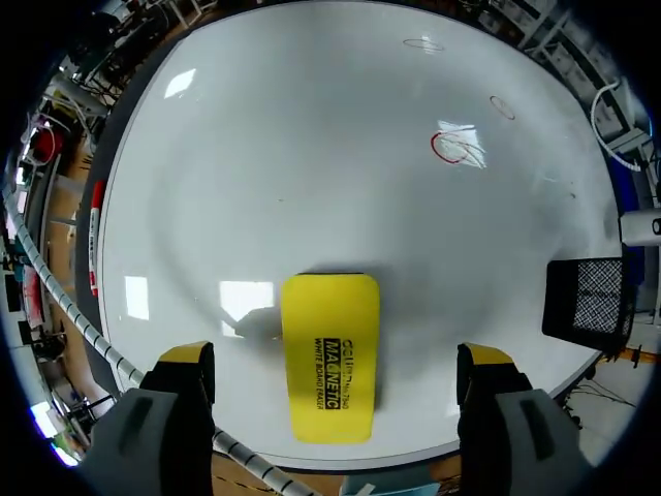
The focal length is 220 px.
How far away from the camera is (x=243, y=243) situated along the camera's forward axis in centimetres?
13.2

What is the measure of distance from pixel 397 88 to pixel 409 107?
0.081 ft

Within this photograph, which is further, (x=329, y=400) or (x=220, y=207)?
(x=220, y=207)

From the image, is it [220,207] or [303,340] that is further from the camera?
[220,207]

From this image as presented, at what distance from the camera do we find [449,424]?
0.121 metres

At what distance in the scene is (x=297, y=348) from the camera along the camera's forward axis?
0.336 ft

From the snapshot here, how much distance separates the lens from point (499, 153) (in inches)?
5.39

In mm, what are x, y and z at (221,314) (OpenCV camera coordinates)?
(-78, 42, 129)

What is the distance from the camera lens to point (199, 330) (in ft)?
0.421

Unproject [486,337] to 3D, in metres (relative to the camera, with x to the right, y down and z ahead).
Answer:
(0.115, 0.064, 0.127)

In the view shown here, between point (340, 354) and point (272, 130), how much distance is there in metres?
0.154

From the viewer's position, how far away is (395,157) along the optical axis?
0.446ft

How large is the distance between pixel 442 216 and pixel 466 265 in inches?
1.48

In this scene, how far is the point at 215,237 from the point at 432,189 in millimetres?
152

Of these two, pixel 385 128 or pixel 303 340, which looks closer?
pixel 303 340

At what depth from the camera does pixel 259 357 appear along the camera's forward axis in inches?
5.01

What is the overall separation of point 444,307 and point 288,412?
0.436ft

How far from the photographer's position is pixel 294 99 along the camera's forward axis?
0.459 feet

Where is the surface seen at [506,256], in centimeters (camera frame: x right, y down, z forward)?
(13.2, 0.3, 13.1)

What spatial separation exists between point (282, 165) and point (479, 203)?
14.5 centimetres

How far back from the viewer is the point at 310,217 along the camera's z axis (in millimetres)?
133
